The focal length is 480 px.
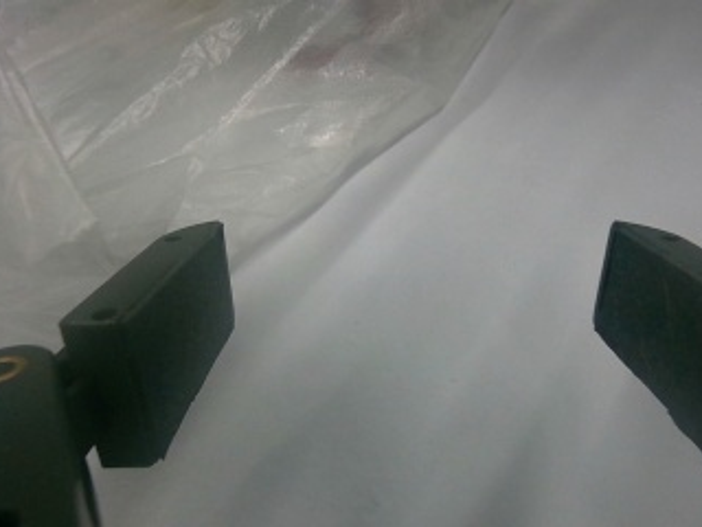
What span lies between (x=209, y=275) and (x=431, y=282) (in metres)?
0.066

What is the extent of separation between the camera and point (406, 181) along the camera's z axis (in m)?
0.165

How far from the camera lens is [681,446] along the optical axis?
0.102 metres

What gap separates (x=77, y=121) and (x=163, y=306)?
0.157 metres

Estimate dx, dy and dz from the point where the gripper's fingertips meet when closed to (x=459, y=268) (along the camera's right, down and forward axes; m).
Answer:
(0.014, 0.000, 0.027)

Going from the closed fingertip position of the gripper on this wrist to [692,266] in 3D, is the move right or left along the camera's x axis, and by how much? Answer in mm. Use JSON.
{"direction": "right", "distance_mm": 38}

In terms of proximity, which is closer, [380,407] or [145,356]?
[145,356]

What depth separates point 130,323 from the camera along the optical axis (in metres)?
0.069

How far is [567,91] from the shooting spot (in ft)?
0.629

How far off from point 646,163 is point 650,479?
111mm

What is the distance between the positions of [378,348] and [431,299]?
2.1 centimetres

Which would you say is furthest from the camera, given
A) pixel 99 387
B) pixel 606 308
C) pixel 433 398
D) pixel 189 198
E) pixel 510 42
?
pixel 510 42

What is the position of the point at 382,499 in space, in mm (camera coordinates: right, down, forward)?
(7, 50, 101)

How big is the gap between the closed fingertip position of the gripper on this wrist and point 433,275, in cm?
2.8

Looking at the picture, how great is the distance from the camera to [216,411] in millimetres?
118

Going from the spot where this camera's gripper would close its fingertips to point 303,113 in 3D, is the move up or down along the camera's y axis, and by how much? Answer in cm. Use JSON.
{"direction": "up", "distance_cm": 6.3}

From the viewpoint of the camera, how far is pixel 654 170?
158 mm

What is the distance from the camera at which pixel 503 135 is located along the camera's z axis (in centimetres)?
17.7

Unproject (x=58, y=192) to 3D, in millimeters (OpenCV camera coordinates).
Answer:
(-101, -25, 171)

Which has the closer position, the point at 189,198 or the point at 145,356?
the point at 145,356

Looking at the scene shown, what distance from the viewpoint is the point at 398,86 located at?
0.664 ft

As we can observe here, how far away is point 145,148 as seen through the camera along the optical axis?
18.7cm

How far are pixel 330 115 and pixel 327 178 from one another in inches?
1.54

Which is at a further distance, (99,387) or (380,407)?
(380,407)

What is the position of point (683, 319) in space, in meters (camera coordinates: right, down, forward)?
(0.054, 0.009, 0.074)

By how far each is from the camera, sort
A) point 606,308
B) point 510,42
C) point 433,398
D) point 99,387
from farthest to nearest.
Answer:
point 510,42, point 433,398, point 606,308, point 99,387

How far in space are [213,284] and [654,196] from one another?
14.1 cm
